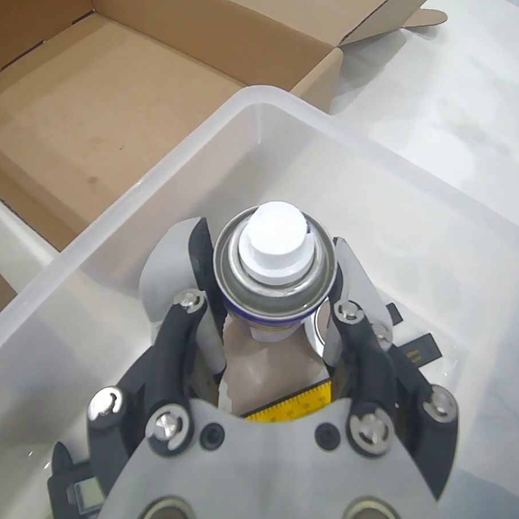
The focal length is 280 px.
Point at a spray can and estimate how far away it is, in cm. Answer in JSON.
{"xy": [273, 256], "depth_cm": 7.9}
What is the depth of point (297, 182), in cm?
15.7
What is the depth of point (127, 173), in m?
0.220
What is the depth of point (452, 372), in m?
0.172
